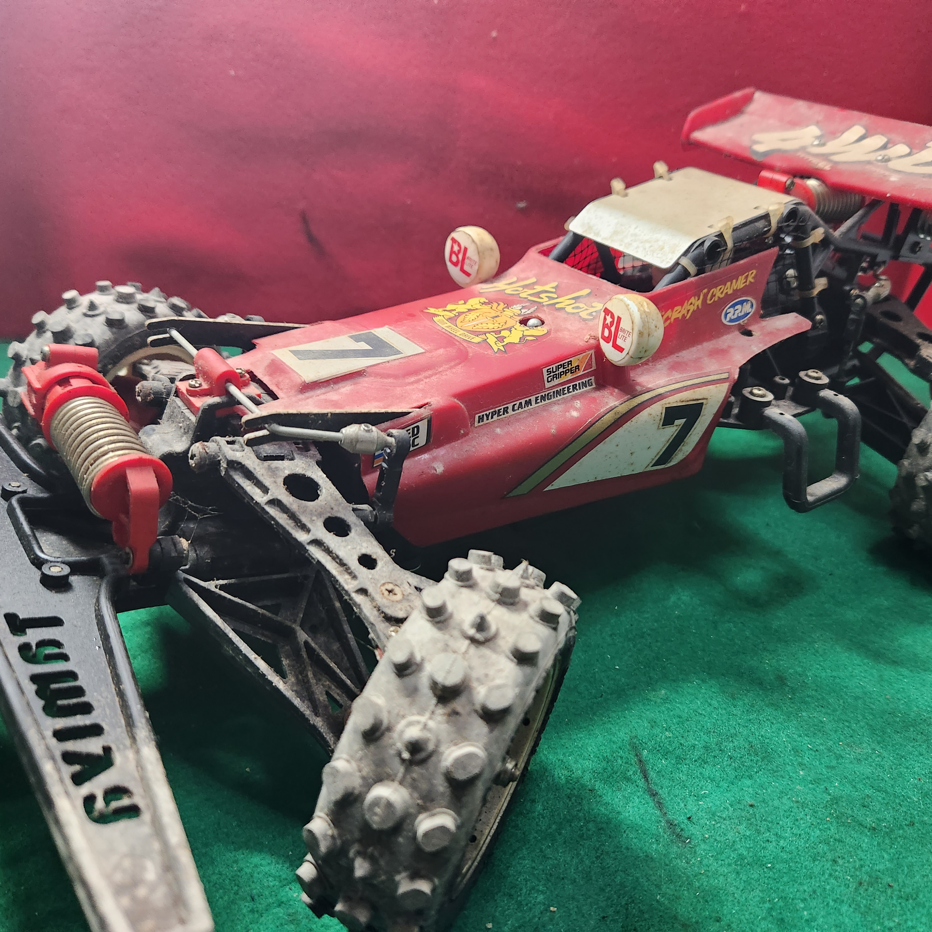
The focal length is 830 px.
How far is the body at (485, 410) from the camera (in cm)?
27.4
